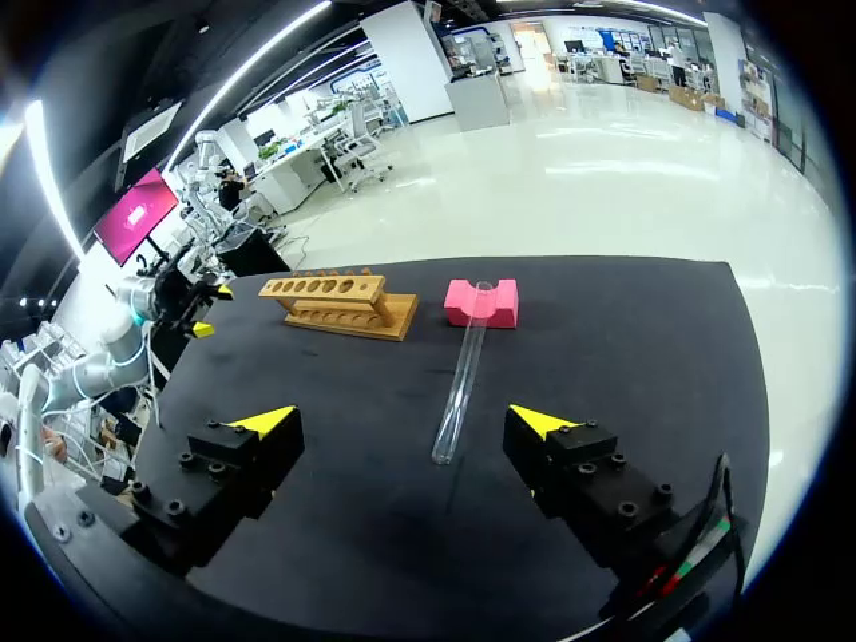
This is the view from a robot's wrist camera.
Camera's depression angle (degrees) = 48
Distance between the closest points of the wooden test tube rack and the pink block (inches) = 2.3
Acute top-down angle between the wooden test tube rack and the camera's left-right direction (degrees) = 17
